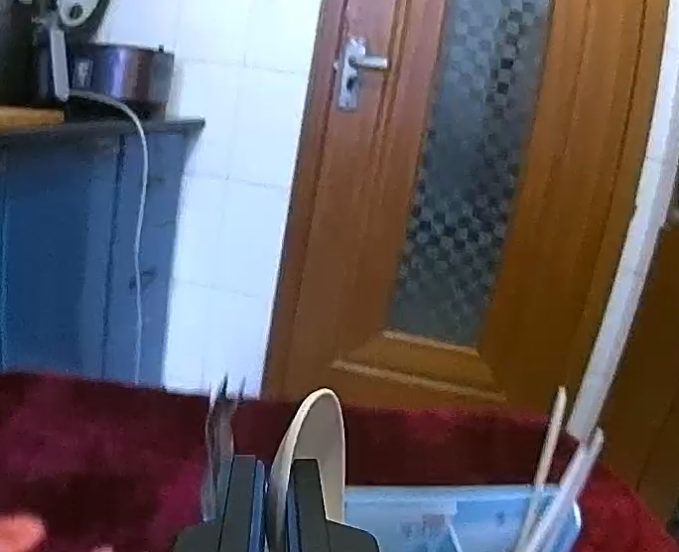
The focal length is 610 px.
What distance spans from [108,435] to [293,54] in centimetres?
122.2

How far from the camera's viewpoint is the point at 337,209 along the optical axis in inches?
59.90

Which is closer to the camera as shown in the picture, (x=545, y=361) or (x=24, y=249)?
(x=24, y=249)

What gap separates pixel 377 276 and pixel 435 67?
54.4 cm

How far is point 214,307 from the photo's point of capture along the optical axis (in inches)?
64.99

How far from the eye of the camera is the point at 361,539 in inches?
3.75

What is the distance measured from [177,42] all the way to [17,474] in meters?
1.35

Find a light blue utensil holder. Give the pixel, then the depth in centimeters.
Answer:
(453, 529), 29.5 centimeters

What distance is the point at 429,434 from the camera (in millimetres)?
560

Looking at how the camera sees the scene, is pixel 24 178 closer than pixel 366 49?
Yes

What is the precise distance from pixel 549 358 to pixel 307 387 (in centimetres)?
66.1

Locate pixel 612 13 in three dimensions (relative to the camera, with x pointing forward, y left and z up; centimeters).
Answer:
(132.8, -69.4, 65.9)

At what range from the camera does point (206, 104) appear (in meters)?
1.51

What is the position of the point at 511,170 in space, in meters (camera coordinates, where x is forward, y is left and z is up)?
(1.464, -0.428, 0.263)

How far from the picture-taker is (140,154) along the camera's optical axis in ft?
4.04

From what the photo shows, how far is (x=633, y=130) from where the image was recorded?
1396 millimetres

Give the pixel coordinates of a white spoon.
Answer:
[315,446]

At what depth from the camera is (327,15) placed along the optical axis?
4.612 ft

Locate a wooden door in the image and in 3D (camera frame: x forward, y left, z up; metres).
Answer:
[472,81], at (1.418, -0.327, 0.471)

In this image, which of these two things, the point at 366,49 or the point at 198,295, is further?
the point at 198,295
